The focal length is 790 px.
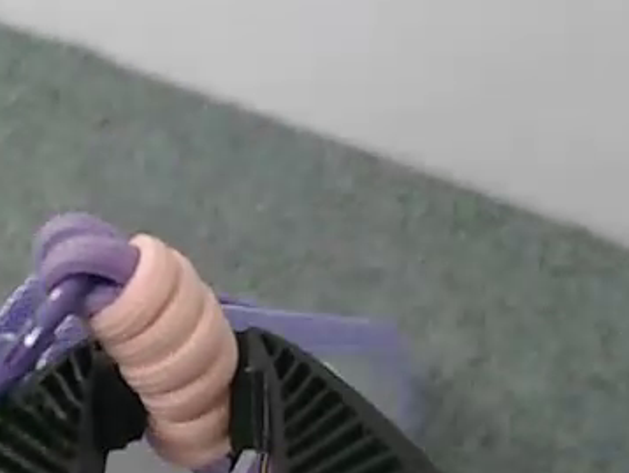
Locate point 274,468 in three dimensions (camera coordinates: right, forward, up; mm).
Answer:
(-5, 95, -27)

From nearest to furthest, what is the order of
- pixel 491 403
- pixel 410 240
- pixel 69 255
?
pixel 69 255 → pixel 491 403 → pixel 410 240

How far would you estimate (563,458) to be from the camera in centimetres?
37.0

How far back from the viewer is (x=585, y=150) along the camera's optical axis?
1.401 ft

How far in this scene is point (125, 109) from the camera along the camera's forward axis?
1.548ft

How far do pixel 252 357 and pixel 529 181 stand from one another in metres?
0.366

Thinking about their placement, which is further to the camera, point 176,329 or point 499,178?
point 499,178

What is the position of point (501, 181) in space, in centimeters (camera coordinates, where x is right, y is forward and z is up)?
(10.6, 46.0, 3.1)

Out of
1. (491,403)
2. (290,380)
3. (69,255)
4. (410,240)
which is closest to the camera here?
(69,255)

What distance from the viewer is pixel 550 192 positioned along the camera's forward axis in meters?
0.453

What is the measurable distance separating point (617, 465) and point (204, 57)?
1.007 feet

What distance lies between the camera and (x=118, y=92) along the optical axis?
481mm

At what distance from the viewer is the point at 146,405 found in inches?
4.15

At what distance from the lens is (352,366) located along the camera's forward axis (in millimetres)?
383

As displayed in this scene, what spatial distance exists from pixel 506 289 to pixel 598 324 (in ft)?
0.153

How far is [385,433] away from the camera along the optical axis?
0.098 meters

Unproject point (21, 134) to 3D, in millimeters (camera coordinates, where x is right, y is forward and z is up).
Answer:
(-171, 448, 59)

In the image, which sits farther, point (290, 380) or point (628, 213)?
point (628, 213)

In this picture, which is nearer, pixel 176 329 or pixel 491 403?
pixel 176 329

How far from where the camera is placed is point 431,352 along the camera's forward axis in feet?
1.294

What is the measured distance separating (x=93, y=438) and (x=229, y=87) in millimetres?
398

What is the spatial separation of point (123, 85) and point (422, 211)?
0.656 feet
